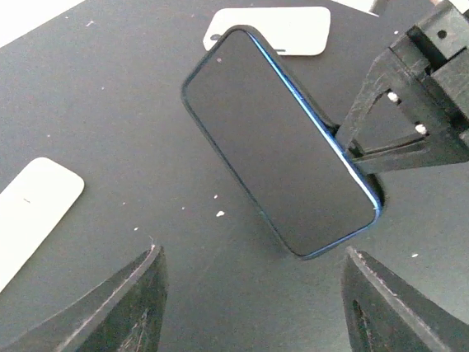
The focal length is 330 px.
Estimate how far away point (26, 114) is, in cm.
40.8
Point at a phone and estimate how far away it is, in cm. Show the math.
Position in the image: (255, 114)
Edge pixels: (210, 50), (346, 238)
Size in pixels = √((346 - 210)² + (238 - 50)²) = 232 px
Physical size ≈ 14.5 cm
Depth = focal length × physical size / size in pixels = 330 × 14.5 / 232 = 20.6 cm
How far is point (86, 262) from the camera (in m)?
0.286
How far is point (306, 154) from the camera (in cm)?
19.3
